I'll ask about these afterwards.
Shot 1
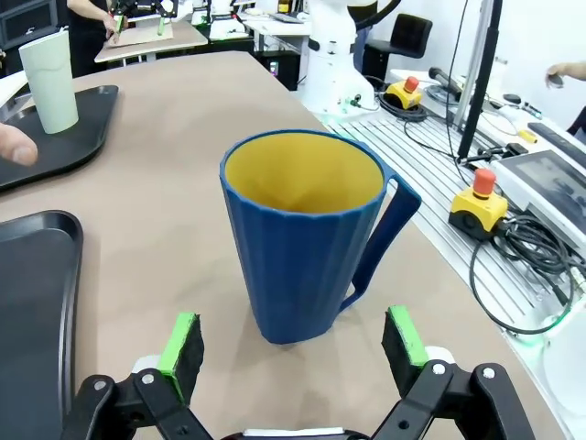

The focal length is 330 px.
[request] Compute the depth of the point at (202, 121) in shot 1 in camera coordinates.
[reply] ~17.8 inches.
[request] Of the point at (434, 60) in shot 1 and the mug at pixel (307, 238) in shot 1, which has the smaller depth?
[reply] The mug at pixel (307, 238) in shot 1.
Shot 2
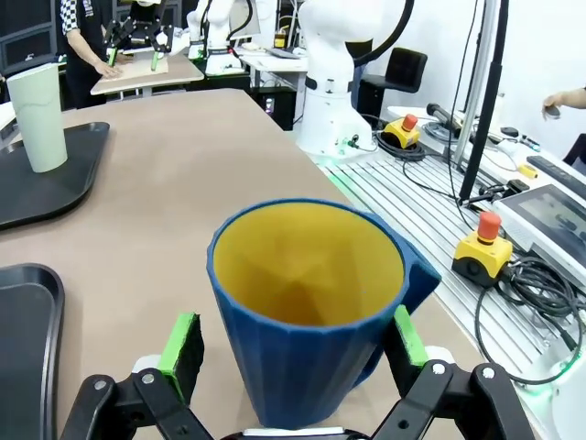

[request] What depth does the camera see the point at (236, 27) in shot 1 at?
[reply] ~63.2 inches.
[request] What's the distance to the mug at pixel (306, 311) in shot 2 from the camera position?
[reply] ~7.1 inches.
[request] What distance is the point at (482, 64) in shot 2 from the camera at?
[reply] ~27.4 inches.
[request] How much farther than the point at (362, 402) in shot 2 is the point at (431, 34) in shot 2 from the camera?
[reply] ~82.0 inches.
